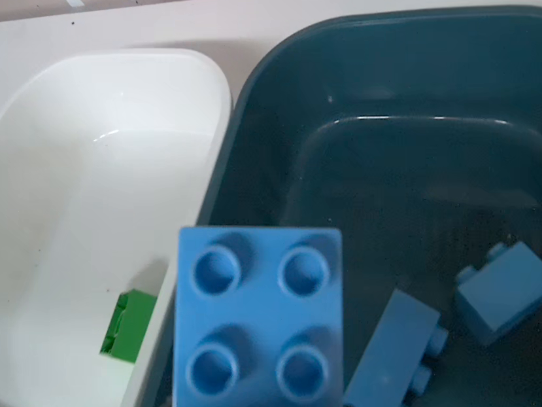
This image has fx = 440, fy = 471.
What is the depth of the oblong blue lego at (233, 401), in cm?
7.8
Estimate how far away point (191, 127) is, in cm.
29.6
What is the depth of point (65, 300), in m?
0.273
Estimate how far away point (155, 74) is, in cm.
26.9
